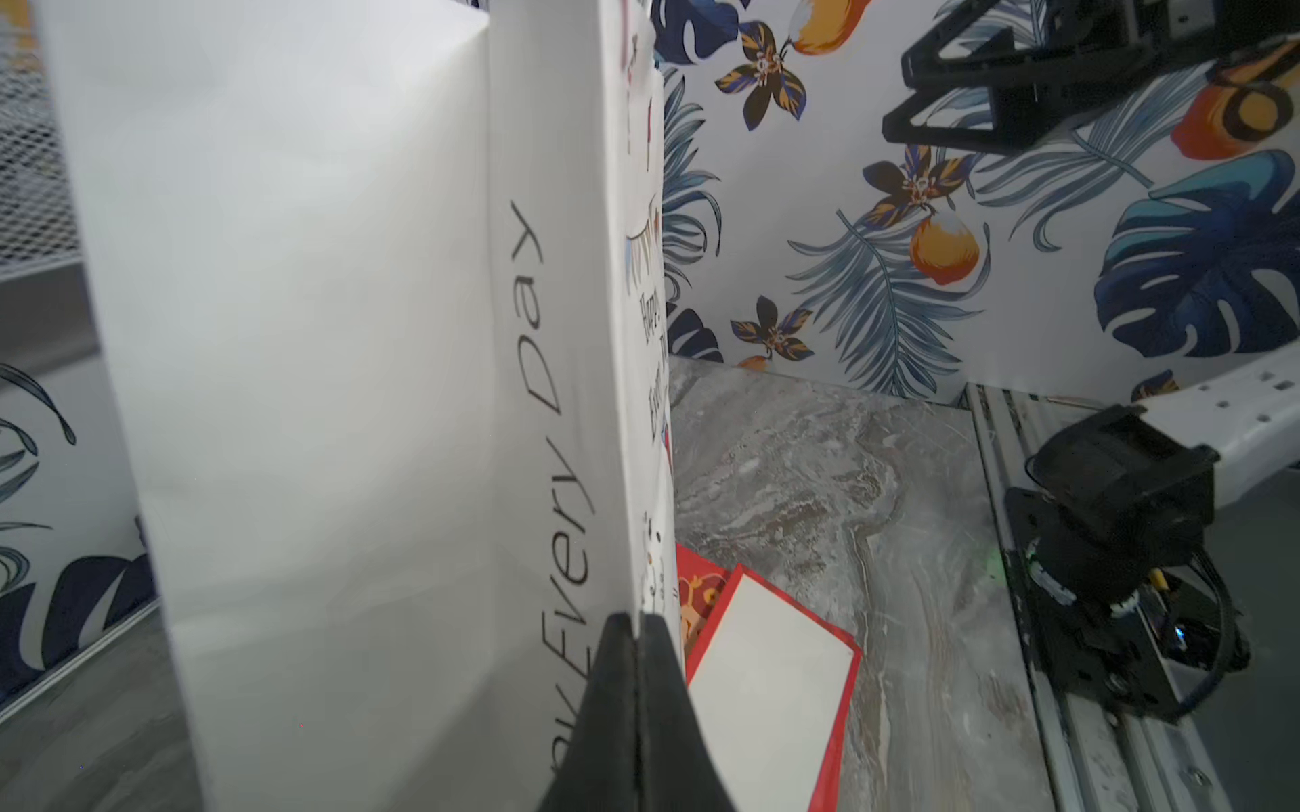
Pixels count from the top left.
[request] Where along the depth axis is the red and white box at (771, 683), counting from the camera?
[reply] 0.335 m
